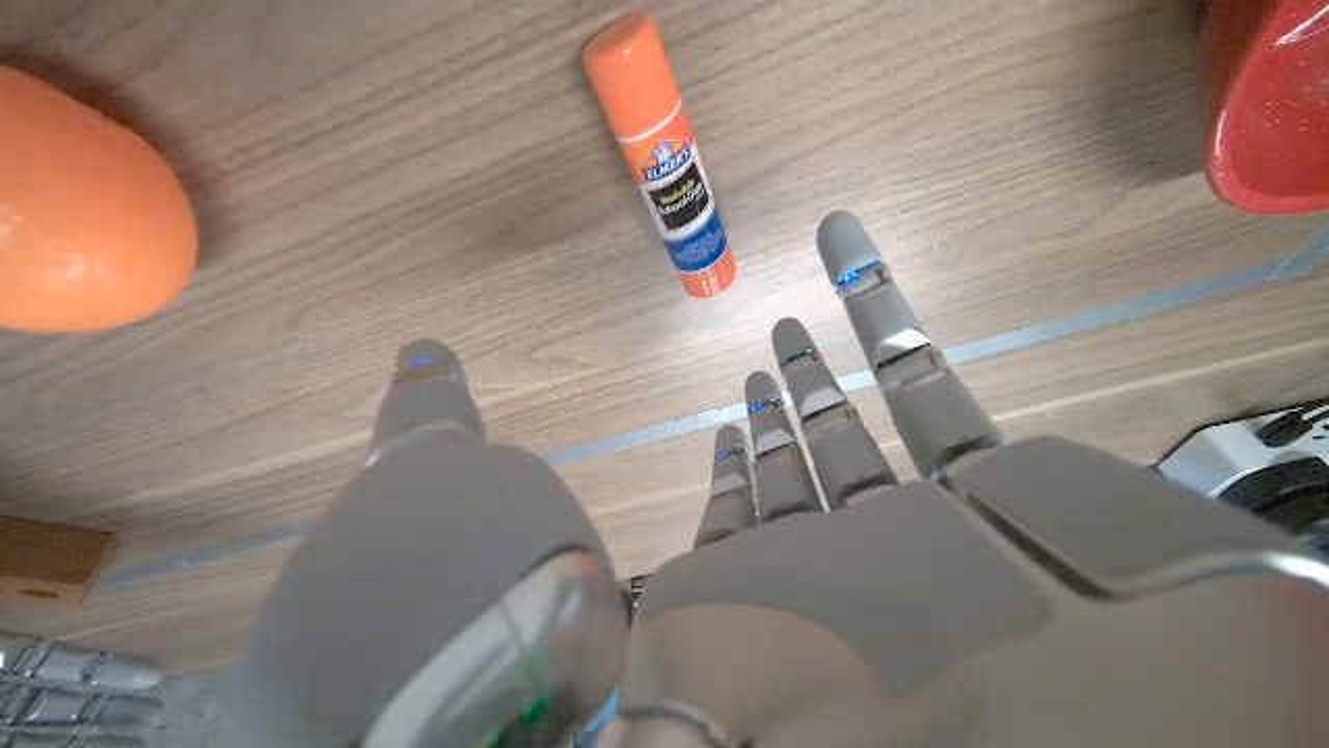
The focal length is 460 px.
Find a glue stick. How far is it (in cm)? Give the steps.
Location: (661, 150)
Endpoints: (629, 170), (696, 147)
Apparent span = sqrt((696 - 629)^2 + (170 - 147)^2) = 71 px
Real span: about 2.6 cm
Distance = focal length * real span / apparent span = 460 * 2.6 / 71 = 16.8 cm
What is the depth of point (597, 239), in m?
0.22
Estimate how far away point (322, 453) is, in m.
0.32
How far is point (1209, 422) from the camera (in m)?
0.43
